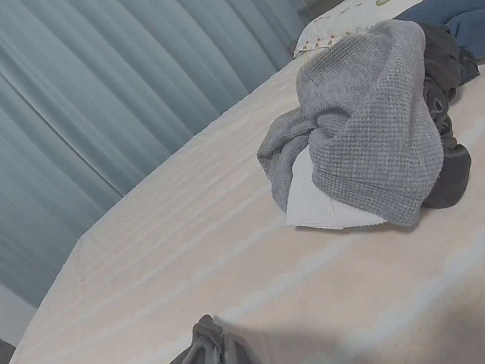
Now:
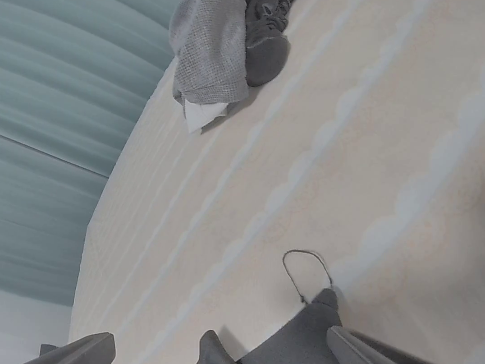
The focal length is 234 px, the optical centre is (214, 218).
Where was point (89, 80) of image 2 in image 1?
[140, 92]
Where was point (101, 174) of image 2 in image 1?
[116, 190]
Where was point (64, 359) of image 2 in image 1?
on the gripper
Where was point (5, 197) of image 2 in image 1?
[10, 171]
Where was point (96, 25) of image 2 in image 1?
[169, 41]
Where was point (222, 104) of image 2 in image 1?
[375, 219]
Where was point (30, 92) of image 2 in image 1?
[78, 78]
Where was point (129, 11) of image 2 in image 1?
[206, 40]
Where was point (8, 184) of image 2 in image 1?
[19, 159]
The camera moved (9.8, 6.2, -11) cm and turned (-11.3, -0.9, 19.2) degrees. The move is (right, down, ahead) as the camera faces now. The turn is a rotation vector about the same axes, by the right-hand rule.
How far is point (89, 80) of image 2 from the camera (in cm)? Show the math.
Match in image 1: (140, 92)
Lens distortion: too large to triangulate
Depth ≈ 113.9 cm
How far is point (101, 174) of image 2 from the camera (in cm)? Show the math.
Match in image 1: (116, 190)
Lens distortion: too large to triangulate
Depth ≈ 150.4 cm
